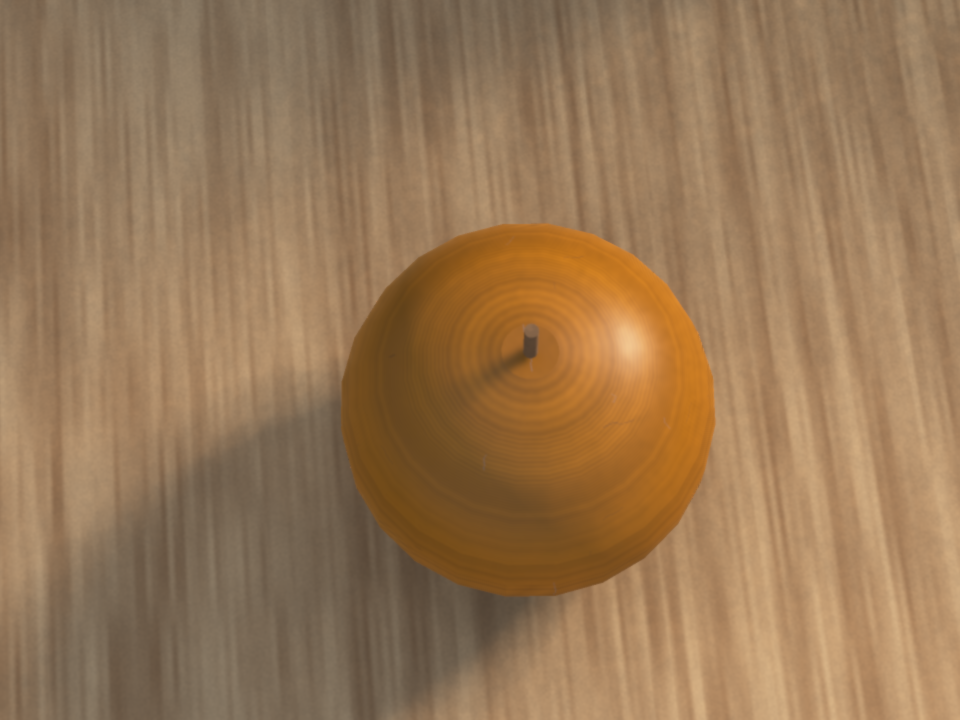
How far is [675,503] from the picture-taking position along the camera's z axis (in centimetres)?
38.0

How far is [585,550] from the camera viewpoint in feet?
1.22

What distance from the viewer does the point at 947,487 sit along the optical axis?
0.42 metres

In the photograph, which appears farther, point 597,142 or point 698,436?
point 597,142

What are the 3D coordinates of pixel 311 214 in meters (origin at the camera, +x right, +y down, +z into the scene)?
(-0.035, -0.030, 0.444)

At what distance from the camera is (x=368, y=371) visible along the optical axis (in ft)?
1.24

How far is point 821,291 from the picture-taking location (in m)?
0.44

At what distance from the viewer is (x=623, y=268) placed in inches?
15.00

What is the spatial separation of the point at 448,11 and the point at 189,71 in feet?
0.19

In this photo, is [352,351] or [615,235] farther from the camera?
[615,235]

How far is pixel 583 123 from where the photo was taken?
45.1 cm

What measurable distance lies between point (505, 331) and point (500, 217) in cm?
8.0

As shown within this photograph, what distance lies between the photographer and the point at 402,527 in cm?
38.0

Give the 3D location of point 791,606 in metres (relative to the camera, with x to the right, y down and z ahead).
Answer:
(0.061, 0.048, 0.415)

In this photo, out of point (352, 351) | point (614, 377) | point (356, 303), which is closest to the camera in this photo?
point (614, 377)

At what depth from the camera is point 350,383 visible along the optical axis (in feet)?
1.26

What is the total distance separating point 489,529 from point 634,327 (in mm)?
43

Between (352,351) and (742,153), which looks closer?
(352,351)

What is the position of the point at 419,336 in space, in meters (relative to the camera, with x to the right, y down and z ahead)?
(-0.011, -0.004, 0.372)

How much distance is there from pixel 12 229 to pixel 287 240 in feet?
0.19

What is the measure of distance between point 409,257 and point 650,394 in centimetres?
8.8

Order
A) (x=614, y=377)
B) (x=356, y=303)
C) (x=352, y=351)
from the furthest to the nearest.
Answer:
(x=356, y=303) > (x=352, y=351) > (x=614, y=377)

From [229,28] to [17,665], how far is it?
14.3 cm
